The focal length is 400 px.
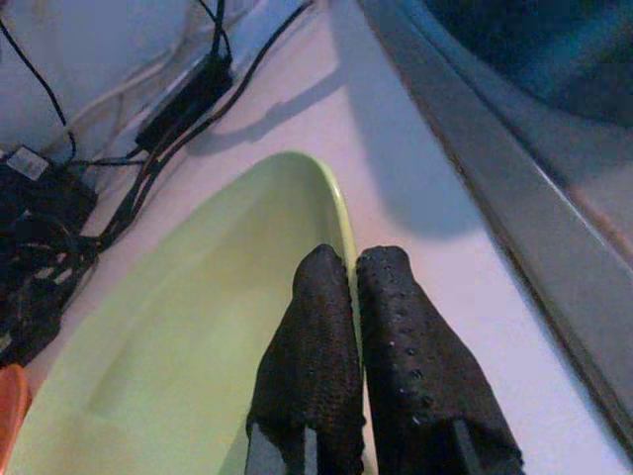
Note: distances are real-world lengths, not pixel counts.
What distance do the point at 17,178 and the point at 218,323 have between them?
0.418m

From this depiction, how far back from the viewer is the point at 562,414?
8.7 cm

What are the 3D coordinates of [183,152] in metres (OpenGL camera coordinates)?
(-0.138, 0.089, -0.407)

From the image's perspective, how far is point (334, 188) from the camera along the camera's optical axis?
0.454 ft

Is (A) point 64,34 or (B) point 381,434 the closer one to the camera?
(B) point 381,434

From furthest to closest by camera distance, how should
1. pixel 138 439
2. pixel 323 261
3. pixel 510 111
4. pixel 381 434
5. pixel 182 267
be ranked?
pixel 182 267 > pixel 138 439 > pixel 510 111 > pixel 323 261 > pixel 381 434

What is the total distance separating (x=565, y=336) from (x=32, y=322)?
386mm

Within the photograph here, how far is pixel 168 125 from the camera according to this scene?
0.437m

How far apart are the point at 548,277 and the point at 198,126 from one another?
1.245 feet

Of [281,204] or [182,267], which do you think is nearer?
[281,204]

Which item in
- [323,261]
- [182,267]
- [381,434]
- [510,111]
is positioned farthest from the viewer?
[182,267]

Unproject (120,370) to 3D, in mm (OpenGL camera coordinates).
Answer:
(-107, -71, -214)

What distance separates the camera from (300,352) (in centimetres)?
6.5

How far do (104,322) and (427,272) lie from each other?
188mm

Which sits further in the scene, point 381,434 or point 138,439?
point 138,439

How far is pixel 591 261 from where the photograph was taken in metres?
0.101

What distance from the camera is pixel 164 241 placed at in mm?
224

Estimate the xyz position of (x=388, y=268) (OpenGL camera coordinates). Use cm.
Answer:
(1.5, -0.6, -8.5)

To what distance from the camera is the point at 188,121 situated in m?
0.430

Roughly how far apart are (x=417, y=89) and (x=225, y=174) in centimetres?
16.0

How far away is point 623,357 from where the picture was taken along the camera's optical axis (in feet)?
0.283

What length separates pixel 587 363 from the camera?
8.9 centimetres

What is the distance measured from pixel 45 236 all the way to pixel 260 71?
0.859ft
